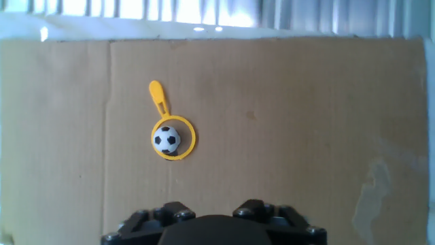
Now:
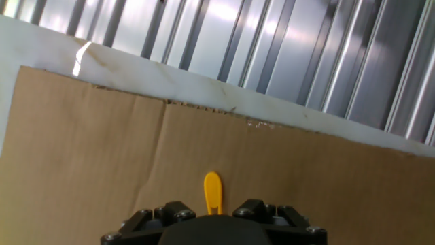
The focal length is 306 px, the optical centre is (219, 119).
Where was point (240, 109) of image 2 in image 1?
[163, 35]
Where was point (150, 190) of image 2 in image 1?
[113, 104]
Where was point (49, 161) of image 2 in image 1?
[36, 101]
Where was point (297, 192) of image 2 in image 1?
[213, 81]
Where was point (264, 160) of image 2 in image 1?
[186, 65]
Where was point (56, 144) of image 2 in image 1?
[38, 88]
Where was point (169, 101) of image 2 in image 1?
[111, 41]
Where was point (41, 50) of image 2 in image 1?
[12, 26]
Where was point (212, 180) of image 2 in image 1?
[155, 86]
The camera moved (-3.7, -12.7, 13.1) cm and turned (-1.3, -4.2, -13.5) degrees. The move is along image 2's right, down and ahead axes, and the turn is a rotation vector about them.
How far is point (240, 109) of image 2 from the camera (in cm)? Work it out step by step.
Same point in image 1: (163, 35)
Lens distortion: small
Corrected for the turn = (163, 35) rotated by (1.3, 4.2, 13.5) degrees = (207, 20)
Shift in y = 20 - 109 = -89 px
Pixels from centre = 20 - 119 = -99 px
Depth = (focal length * move down - pixels from centre * move ahead) / shift = (306 * (-12.7) - (-99) * 13.1) / (-89) = (-3886.2 - (-1296.9)) / (-89) = -2589.3 / (-89) = 29.1 cm
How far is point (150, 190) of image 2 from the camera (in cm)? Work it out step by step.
Same point in image 1: (113, 104)
Lens distortion: small
Corrected for the turn = (113, 104) rotated by (1.3, 4.2, 13.5) degrees = (144, 76)
Shift in y = 76 - 190 = -114 px
Pixels from centre = 76 - 119 = -43 px
Depth = (focal length * move down - pixels from centre * move ahead) / shift = (306 * (-12.7) - (-43) * 13.1) / (-114) = (-3886.2 - (-563.3)) / (-114) = -3322.9 / (-114) = 29.1 cm
